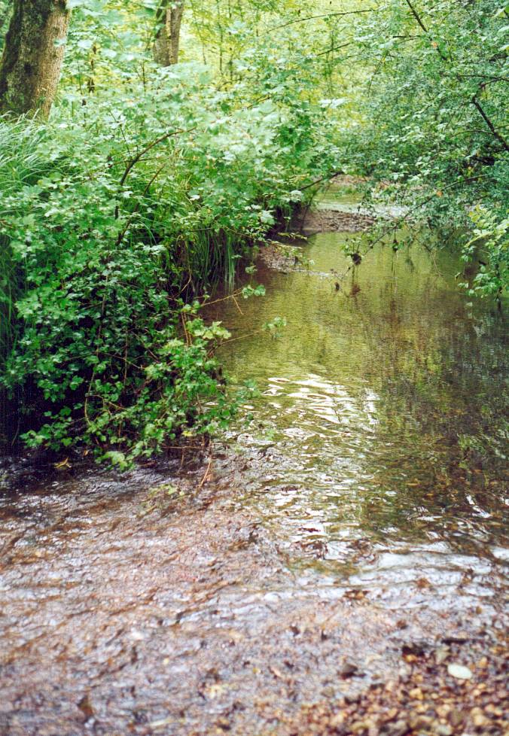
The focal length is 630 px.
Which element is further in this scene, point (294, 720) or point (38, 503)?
point (38, 503)

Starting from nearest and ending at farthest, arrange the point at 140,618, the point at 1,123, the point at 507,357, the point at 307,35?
the point at 140,618 < the point at 1,123 < the point at 507,357 < the point at 307,35

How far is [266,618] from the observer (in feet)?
9.37

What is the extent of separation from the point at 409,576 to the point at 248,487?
1278mm

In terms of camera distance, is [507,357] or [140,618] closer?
[140,618]

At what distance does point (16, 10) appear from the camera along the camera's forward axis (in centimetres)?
567

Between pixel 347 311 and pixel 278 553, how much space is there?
6.20m

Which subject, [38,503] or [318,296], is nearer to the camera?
[38,503]

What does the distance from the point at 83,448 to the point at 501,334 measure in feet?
18.7

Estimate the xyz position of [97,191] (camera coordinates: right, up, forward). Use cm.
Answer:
(-103, 116, 412)

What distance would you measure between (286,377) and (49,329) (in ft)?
8.44

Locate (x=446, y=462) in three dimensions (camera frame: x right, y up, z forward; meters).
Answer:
(1.36, -0.67, 4.45)

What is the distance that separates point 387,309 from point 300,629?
707 cm

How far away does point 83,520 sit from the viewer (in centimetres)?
371

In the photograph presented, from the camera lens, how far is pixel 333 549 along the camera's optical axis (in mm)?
3391

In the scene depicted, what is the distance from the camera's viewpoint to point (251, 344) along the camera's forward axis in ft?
24.3

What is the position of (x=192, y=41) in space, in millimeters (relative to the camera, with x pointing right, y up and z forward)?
(-1663, 8739, 16797)

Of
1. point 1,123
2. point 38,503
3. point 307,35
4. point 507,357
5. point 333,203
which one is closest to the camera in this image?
point 38,503

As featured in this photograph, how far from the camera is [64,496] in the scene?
13.1ft

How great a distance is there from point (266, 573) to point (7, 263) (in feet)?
9.22

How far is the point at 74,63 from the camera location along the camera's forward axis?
608 centimetres

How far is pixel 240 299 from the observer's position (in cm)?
941

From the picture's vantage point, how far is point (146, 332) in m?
4.76
